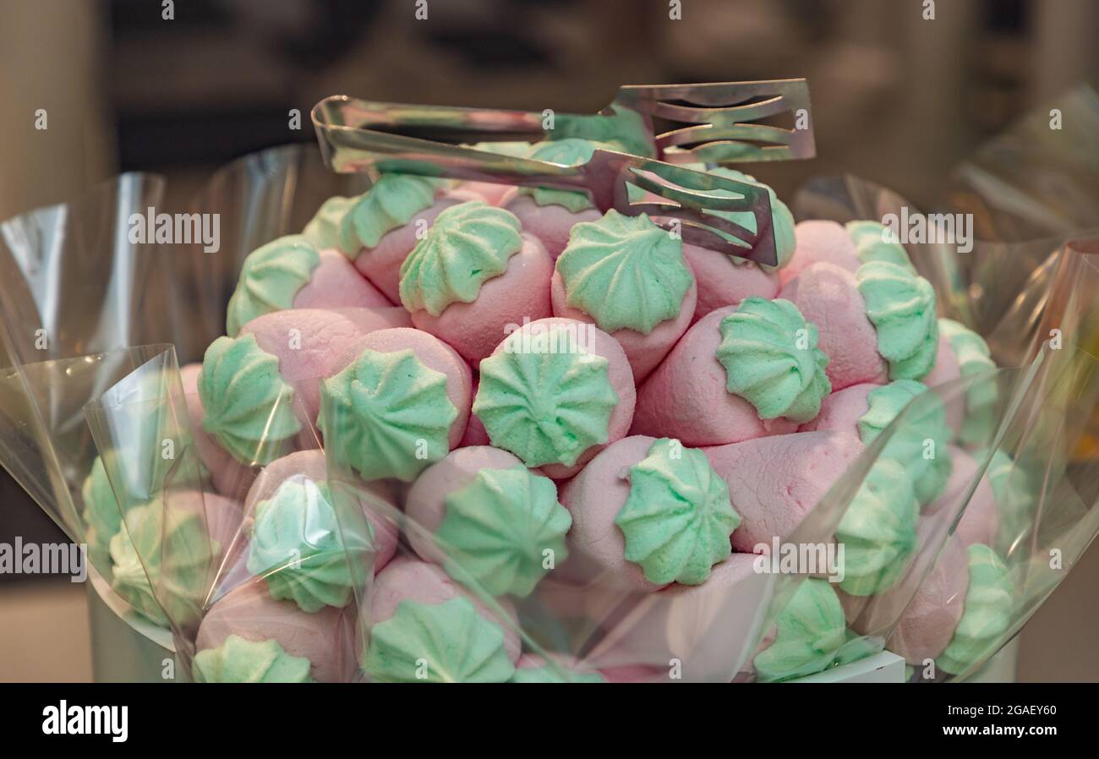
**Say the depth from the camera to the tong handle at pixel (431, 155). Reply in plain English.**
47.4 cm or so.

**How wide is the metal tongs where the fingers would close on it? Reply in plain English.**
Somewhere near 3.6 cm.

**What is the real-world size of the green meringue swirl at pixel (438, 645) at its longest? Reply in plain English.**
It comes to about 3.3 cm.

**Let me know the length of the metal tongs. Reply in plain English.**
15.5 cm, roughly.

